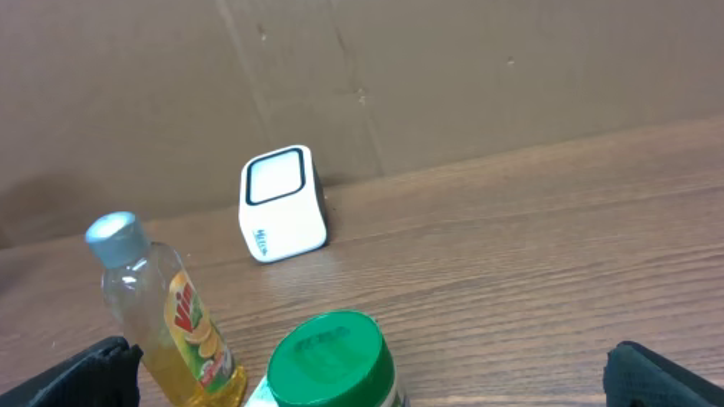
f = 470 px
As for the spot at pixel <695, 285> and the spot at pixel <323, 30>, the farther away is the spot at pixel <323, 30>.
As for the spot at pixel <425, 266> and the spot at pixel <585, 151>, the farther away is the spot at pixel <585, 151>.
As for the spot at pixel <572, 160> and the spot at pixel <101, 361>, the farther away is the spot at pixel <572, 160>.
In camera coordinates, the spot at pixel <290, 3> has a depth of 22.5 in.
